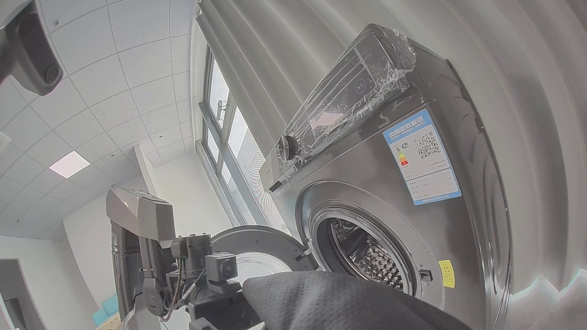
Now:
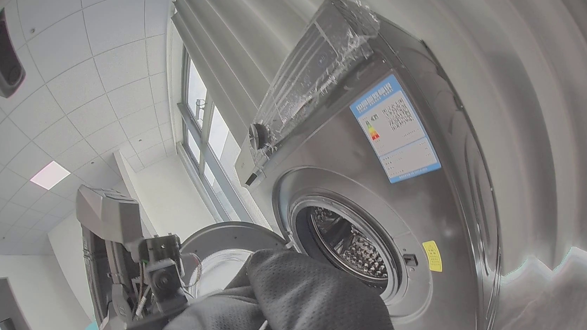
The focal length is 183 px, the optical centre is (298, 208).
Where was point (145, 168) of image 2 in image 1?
[164, 164]
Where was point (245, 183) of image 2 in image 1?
[269, 189]
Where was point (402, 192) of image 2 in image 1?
[423, 213]
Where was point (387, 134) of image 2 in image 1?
[415, 162]
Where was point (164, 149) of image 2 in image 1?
[183, 146]
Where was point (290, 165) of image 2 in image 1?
[318, 177]
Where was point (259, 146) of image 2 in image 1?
[289, 157]
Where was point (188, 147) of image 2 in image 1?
[207, 146]
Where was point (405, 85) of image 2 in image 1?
[436, 118]
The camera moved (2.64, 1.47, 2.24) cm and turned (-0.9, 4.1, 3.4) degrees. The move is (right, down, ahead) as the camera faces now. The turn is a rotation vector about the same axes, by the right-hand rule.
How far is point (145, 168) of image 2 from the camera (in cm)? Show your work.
Match in image 1: (164, 164)
Lens distortion: too large to triangulate
Depth ≈ 325.5 cm
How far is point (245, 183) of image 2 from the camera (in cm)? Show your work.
Match in image 1: (269, 189)
Lens distortion: small
Corrected for the turn = (269, 189) rotated by (0.9, -4.1, -3.4) degrees = (254, 188)
Disparity in x = 254 - 245 = 9 px, too small to triangulate
Depth ≈ 59.2 cm
